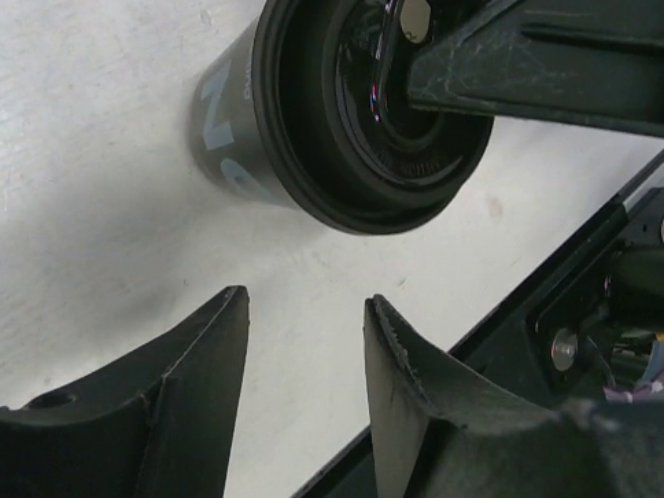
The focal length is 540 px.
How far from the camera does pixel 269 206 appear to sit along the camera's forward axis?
251 millimetres

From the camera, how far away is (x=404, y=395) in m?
0.080

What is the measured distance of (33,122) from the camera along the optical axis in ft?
0.640

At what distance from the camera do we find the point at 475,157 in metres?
0.171

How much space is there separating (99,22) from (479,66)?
147mm

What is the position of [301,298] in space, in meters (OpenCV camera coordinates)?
(-0.015, 0.024, 0.263)

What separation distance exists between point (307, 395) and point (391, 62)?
175mm

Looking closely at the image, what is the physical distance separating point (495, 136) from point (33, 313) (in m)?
0.270

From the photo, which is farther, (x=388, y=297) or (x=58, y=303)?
(x=388, y=297)

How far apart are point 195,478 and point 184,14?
193mm

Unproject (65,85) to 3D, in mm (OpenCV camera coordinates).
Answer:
(-101, -62, 200)

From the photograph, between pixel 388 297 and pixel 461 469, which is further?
pixel 388 297

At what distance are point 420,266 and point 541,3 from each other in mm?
177

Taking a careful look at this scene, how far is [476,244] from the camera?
0.331 metres

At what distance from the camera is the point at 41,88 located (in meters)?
0.196

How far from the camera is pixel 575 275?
0.382 m

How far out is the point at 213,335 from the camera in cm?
10.7

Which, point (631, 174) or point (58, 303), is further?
point (631, 174)

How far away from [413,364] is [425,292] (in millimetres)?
220

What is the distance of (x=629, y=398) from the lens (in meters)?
0.439

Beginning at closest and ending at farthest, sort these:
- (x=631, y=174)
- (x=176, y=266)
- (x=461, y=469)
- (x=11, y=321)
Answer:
(x=461, y=469)
(x=11, y=321)
(x=176, y=266)
(x=631, y=174)

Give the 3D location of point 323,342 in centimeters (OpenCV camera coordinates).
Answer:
(-0.5, 4.7, 27.2)

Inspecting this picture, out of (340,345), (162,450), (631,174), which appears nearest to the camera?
(162,450)
